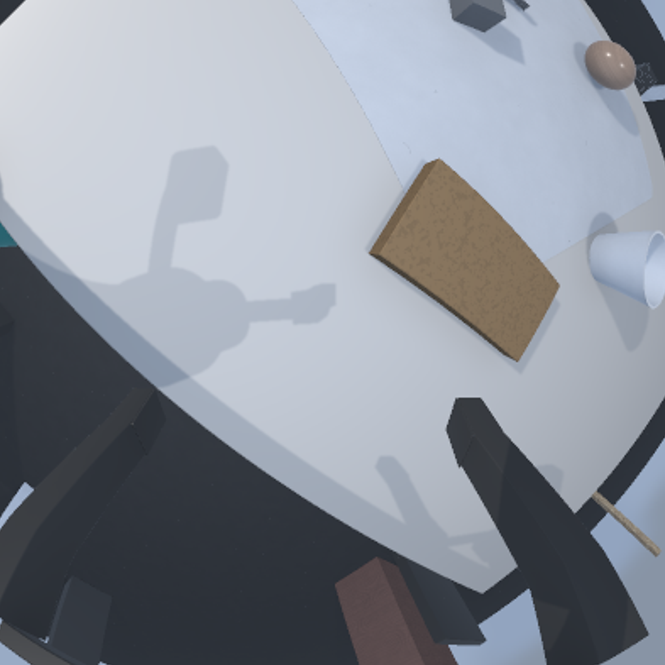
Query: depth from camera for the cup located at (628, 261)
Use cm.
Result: 22.5cm.
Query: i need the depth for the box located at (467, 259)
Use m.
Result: 0.226m.
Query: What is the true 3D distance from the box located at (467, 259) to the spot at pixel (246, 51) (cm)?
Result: 22.9cm.
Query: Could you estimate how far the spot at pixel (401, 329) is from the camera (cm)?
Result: 25.6cm.
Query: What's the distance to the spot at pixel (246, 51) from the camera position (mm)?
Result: 173mm.
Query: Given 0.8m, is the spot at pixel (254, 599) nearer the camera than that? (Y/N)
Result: N.
